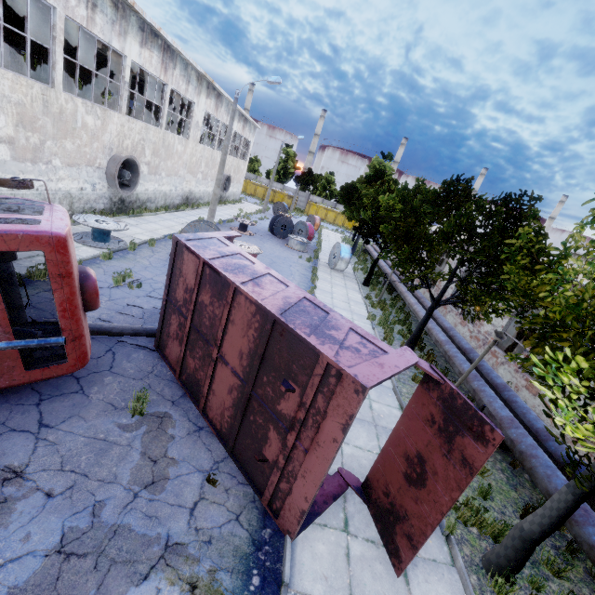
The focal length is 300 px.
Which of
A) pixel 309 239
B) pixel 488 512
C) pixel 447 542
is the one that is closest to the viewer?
pixel 447 542

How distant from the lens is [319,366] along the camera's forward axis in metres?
4.05

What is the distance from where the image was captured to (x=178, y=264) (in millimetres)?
6766

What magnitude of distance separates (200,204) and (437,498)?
96.4 ft

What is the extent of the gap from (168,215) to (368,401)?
19.8m

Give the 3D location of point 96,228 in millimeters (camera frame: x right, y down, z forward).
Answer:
(-8267, -2845, 12219)

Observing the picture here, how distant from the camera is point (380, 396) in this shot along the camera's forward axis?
920 cm

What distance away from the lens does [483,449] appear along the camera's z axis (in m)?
3.78

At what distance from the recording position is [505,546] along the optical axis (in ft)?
16.6

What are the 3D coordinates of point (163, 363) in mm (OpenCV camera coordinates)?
(-3369, 1667, 7461)

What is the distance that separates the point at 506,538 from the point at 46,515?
7.19 m

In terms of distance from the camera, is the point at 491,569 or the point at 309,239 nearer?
the point at 491,569

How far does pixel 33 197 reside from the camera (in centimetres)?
1241

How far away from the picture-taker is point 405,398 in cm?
955

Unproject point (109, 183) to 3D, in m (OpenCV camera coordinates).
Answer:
(-10.31, -6.24, 16.30)

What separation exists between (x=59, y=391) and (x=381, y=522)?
6493mm

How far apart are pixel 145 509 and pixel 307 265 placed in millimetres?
18036

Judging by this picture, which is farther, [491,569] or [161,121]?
[161,121]

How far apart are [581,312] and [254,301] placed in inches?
161

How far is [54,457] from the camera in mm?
4730

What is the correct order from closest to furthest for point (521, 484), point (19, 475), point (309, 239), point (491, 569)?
point (19, 475) < point (491, 569) < point (521, 484) < point (309, 239)

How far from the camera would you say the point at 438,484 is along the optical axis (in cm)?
428
